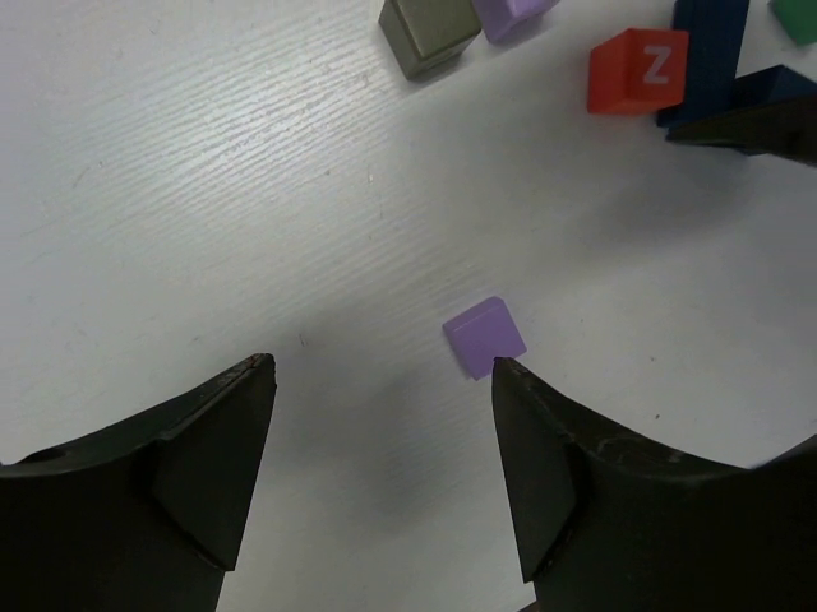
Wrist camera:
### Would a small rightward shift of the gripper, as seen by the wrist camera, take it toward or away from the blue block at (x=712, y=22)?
toward

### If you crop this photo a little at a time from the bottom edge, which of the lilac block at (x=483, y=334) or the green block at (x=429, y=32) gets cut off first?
the lilac block

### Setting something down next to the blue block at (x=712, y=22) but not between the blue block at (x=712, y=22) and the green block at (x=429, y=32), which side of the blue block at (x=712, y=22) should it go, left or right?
right

